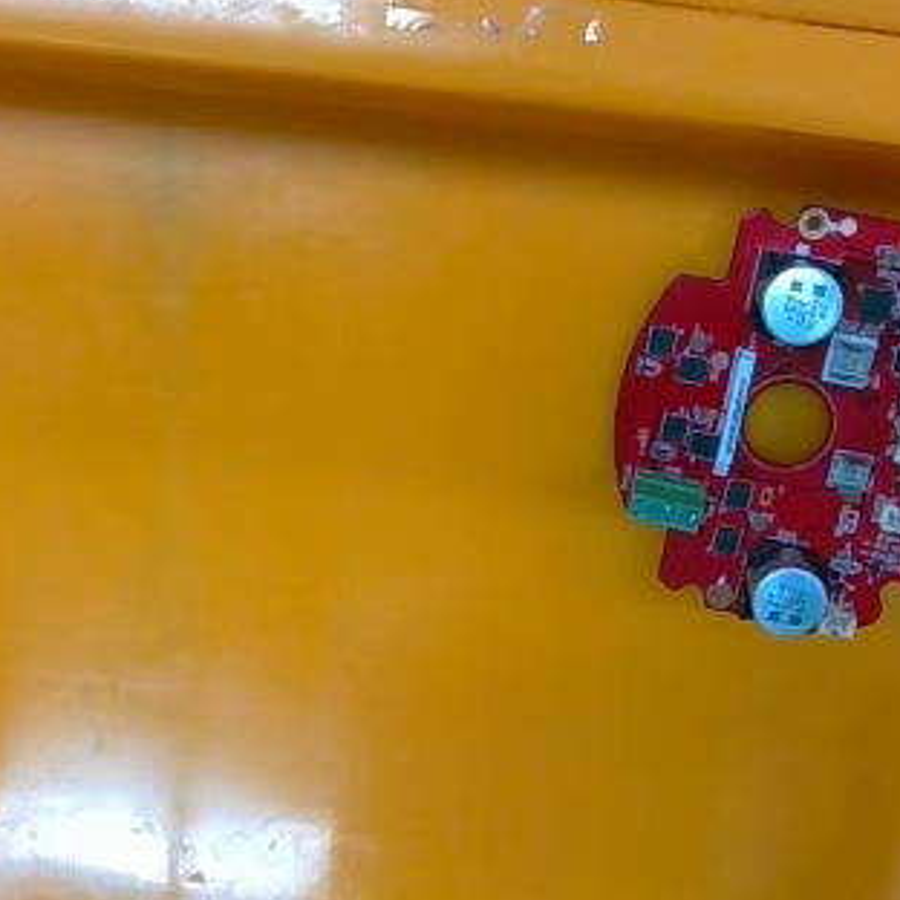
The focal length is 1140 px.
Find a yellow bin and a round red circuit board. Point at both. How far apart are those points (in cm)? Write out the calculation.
Yellow bin: at (287, 523), depth ≈ 25.6 cm
Round red circuit board: at (829, 416), depth ≈ 24.6 cm
Offset across the image ≈ 12.2 cm
Depth offset = 25.6 - 24.6 = 1.0 cm
Total distance = sqrt(offset across the image^2 + depth offset^2) = sqrt(12.2^2 + 1.0^2) = 12.2 cm
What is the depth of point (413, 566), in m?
0.262
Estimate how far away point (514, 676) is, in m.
0.273
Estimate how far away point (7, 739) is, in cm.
27.2
